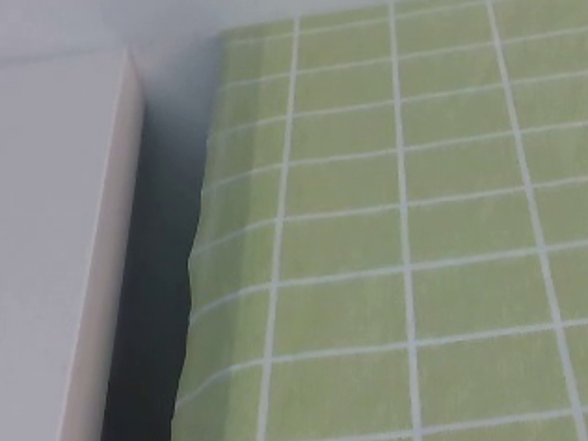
Point x=64, y=311 has a depth from the camera of 16 inches.
The camera sees point x=393, y=192 at a depth of 17 inches.
Ranking point x=259, y=114 and point x=38, y=47 by depth, the farther comes out as point x=38, y=47.
As for point x=406, y=376 and point x=252, y=255, the farther away is point x=252, y=255.
The z-distance from the camera to point x=568, y=293 is 14 inches.
Point x=393, y=192 and point x=259, y=114 sit about 4 inches from each other.
